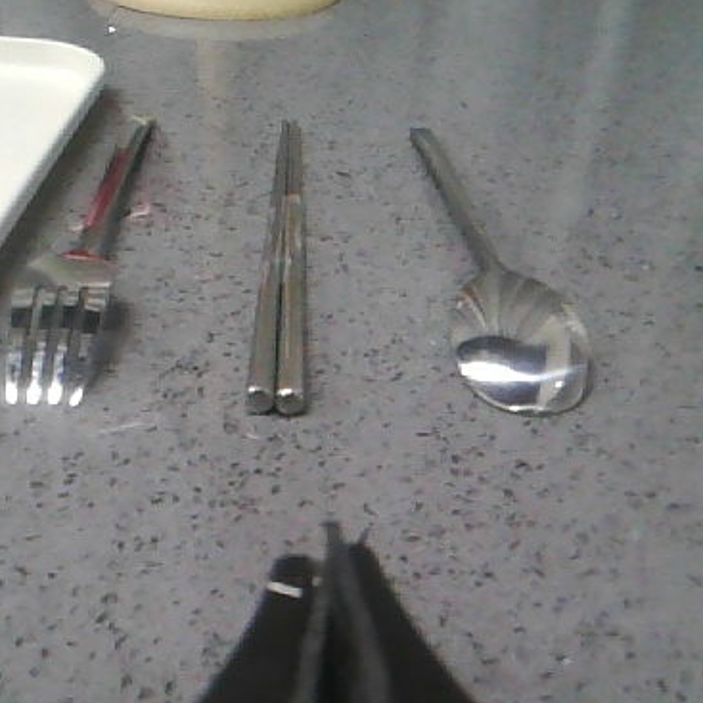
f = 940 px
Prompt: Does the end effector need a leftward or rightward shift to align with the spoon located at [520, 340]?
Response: Right.

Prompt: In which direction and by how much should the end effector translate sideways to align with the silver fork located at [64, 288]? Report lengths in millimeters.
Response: 68 mm to the left.

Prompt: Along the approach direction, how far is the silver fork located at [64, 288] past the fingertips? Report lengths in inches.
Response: 5.4 in.

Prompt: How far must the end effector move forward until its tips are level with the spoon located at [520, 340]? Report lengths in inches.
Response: 5.5 in.

